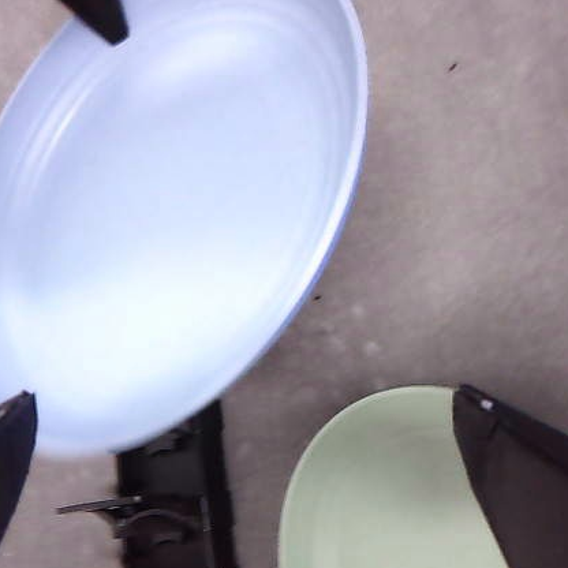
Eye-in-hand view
The green plate seen at (385, 515): how do the jaws need to move on all three axes to get there? In cm, please. Roughly is fine.
=> 8 centimeters to the right, then 18 centimeters down, then 18 centimeters forward
The black rack seen at (168, 515): how do the jaws need to move on all three axes to get there? In cm, please. Roughly is fine.
=> 6 centimeters to the left, then 24 centimeters down, then 24 centimeters forward
The blue plate seen at (153, 202): how do the jaws need to move on all three axes to get there? In cm, please. Roughly is fine.
=> 4 centimeters to the left, then 1 centimeter up, then 15 centimeters forward
